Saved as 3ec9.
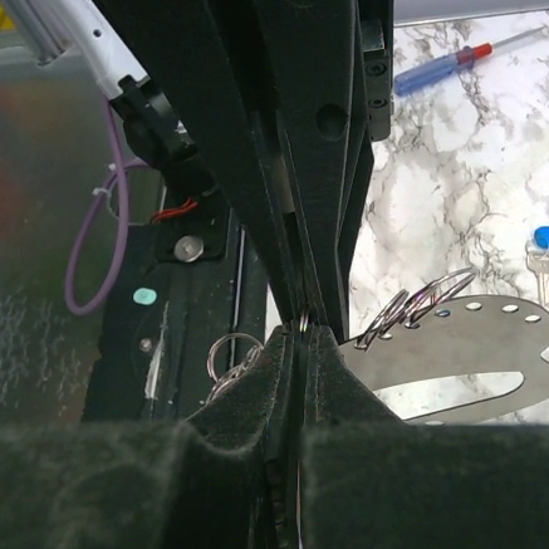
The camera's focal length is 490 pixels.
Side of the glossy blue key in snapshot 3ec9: right.
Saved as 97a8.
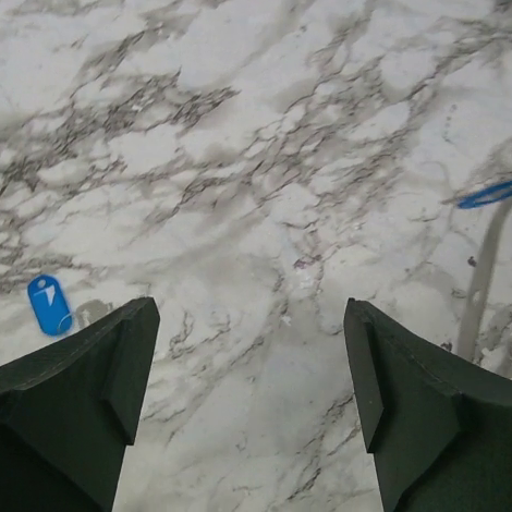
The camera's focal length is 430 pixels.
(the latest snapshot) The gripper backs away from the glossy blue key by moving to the right.
